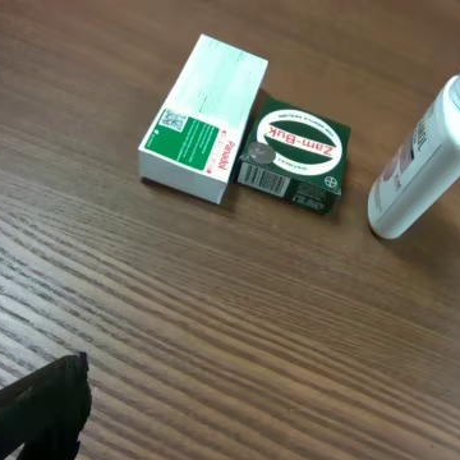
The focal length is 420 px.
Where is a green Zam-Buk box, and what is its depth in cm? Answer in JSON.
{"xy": [293, 161], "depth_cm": 25.3}
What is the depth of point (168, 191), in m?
0.24
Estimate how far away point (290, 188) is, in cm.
25.4
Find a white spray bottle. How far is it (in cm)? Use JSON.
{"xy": [458, 128], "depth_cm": 20.0}
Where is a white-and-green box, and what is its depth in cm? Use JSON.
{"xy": [205, 118], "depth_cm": 24.8}
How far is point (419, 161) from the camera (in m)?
0.22
